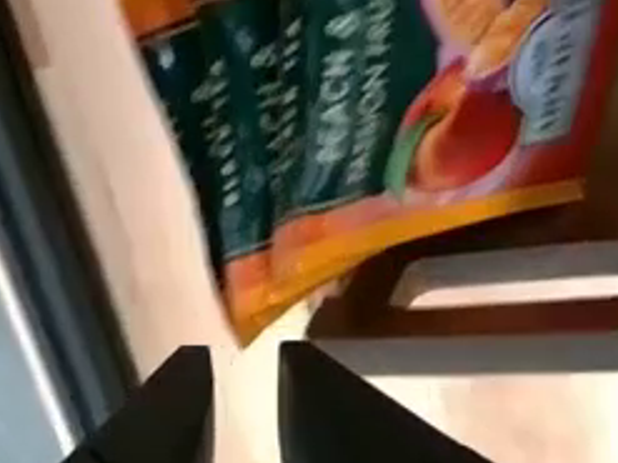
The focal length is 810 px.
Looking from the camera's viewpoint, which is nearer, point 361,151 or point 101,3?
point 361,151

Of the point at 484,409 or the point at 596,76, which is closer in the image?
the point at 596,76

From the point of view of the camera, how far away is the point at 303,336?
15.2 centimetres

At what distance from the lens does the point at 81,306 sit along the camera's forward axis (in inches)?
9.48

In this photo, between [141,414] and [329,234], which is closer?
[141,414]

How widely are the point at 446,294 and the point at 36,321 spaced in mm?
143

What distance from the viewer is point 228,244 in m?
0.14

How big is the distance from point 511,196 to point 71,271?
0.446 ft

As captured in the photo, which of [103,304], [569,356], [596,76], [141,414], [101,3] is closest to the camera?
[141,414]

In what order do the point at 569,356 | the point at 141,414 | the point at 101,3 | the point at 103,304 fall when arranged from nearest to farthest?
the point at 141,414 < the point at 569,356 < the point at 101,3 < the point at 103,304

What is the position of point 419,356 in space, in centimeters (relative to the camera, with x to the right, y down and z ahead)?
(1.8, 2.2, 14.3)

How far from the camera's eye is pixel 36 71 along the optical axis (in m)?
0.22

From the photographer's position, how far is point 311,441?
0.287ft

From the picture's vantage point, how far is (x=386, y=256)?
0.528 ft

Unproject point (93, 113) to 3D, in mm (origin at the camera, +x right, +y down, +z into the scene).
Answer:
(-61, -33, 223)

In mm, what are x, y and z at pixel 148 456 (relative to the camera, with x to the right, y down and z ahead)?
(-14, 20, 71)

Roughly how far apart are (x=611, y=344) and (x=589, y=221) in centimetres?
3.8

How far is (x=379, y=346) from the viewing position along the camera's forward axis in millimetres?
145

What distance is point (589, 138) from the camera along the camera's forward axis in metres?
0.16

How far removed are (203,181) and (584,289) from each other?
0.07 meters

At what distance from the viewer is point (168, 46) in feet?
0.41

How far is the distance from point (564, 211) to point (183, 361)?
95 mm
